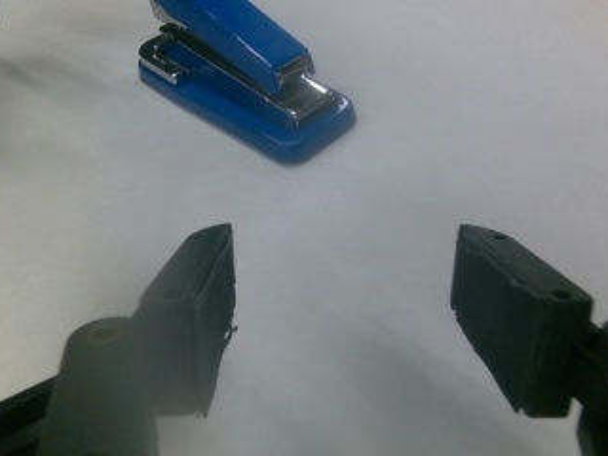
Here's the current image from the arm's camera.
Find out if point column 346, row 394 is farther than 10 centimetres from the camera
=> yes
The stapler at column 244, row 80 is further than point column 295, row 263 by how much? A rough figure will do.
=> 4 centimetres
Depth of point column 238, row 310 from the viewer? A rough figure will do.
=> 14 centimetres
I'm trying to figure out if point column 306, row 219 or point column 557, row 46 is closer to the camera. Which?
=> point column 306, row 219
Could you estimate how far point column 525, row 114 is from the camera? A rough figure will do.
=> 20 centimetres
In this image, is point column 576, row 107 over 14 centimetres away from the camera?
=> yes
